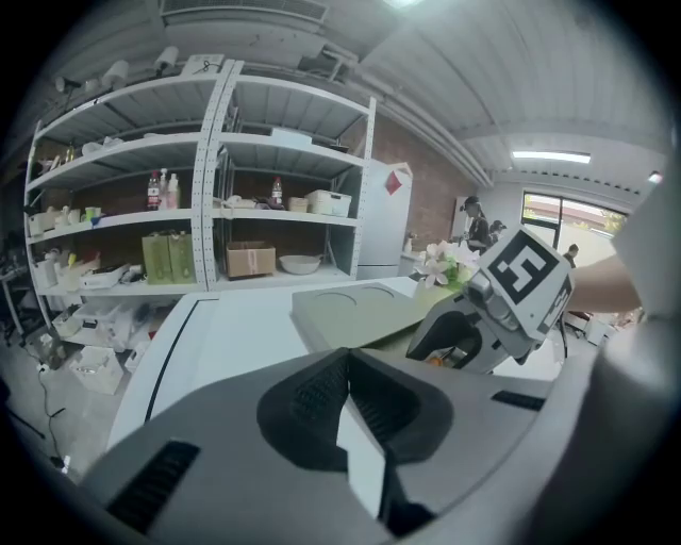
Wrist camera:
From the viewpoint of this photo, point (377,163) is 43 inches away.
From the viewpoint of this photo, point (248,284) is 35 inches away.
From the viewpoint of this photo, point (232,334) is 9 inches away.
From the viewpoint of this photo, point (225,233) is 46 inches away.
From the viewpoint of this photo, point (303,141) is 30 inches away.
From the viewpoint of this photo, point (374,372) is 3 inches away.
